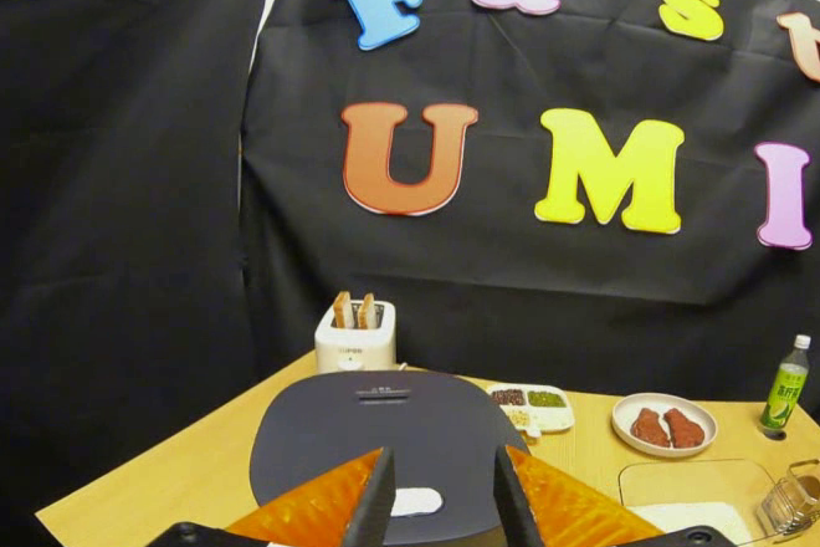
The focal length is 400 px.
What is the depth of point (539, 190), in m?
0.86
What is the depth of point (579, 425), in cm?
64.6
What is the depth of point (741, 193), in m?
0.77
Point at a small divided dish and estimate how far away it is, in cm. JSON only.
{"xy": [532, 402], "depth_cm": 71.9}
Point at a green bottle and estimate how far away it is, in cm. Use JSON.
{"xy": [788, 395], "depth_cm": 52.9}
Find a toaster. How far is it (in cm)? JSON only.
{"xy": [353, 341], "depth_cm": 58.9}
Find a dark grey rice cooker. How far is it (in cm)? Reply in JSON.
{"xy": [399, 425], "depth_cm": 30.5}
